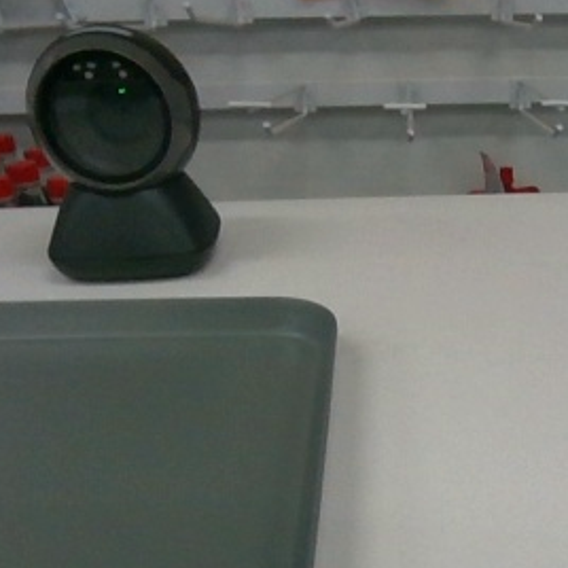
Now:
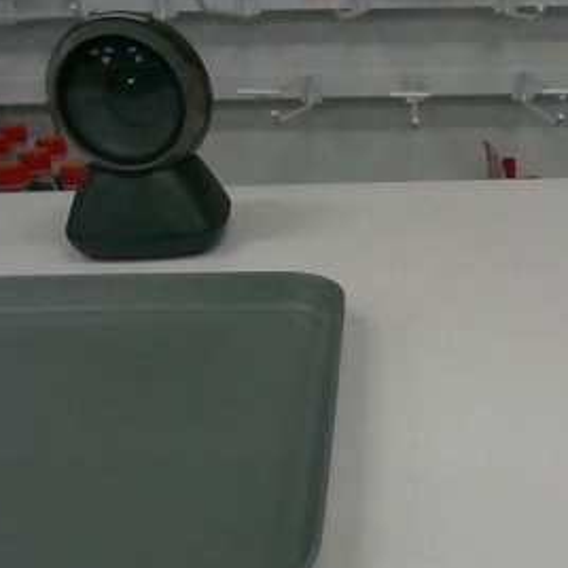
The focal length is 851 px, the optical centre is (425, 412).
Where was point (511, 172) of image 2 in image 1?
[509, 184]
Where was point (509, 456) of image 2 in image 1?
[510, 499]
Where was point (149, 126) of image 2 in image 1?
[134, 143]
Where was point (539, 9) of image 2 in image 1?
[537, 17]
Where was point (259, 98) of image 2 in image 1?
[251, 109]
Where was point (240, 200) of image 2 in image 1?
[230, 216]
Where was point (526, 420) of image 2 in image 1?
[527, 458]
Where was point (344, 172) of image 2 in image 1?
[339, 182]
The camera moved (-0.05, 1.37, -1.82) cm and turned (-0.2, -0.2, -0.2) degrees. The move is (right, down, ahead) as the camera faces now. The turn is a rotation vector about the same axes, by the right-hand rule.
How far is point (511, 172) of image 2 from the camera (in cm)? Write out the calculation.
In image 1: (509, 184)
Lens distortion: small
With the camera's turn undone = (509, 184) rotated by (0.2, 0.2, 0.2) degrees = (513, 181)
Parallax in y = 181 − 172 = 9 px, too small to triangulate
Depth by eye ≈ 111.9 cm
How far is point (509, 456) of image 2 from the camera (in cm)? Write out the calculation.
In image 1: (510, 499)
Lens distortion: small
With the camera's turn undone = (510, 499) rotated by (0.2, 0.2, 0.2) degrees = (513, 496)
Parallax in y = 496 − 456 = 40 px
Pixels from centre = 496 − 412 = 84 px
Depth = (focal length × move down − pixels from centre × move ahead) / parallax = (851 × 1.37 − 84 × (-1.82)) / 40 = (1165.87 − (-152.88)) / 40 = 1318.75 / 40 = 33.0 cm
